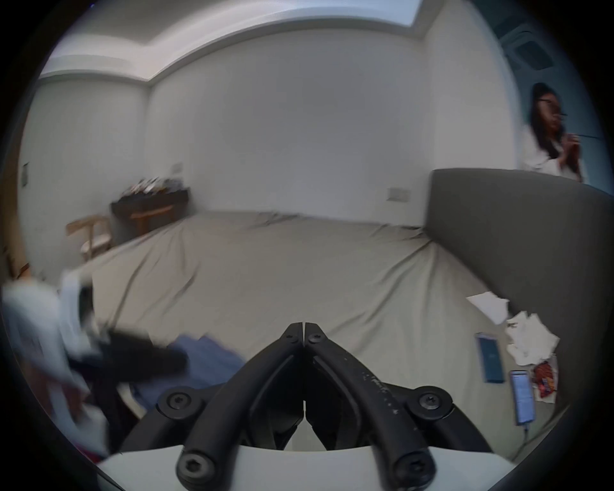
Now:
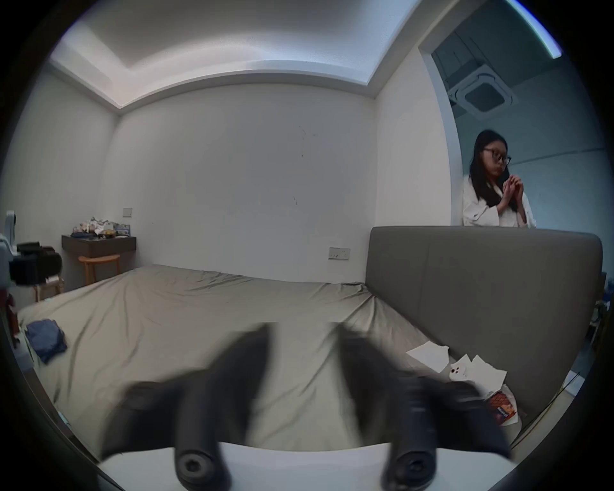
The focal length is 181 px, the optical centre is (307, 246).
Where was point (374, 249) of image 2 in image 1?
[434, 192]
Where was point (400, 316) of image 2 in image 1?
[460, 263]
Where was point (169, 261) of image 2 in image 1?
[223, 207]
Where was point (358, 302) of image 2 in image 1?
[417, 244]
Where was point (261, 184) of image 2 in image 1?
[315, 123]
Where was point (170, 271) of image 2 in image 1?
[225, 216]
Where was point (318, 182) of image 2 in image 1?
[374, 120]
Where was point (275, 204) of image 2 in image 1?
[331, 142]
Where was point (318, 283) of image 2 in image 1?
[376, 224]
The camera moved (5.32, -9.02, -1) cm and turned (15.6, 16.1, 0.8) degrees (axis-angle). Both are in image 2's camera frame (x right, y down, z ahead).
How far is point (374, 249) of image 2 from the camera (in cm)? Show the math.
In image 1: (434, 192)
Lens distortion: too large to triangulate
Estimated depth ≈ 132.9 cm
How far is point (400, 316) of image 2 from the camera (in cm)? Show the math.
In image 1: (460, 263)
Lens distortion: too large to triangulate
Estimated depth ≈ 87.0 cm
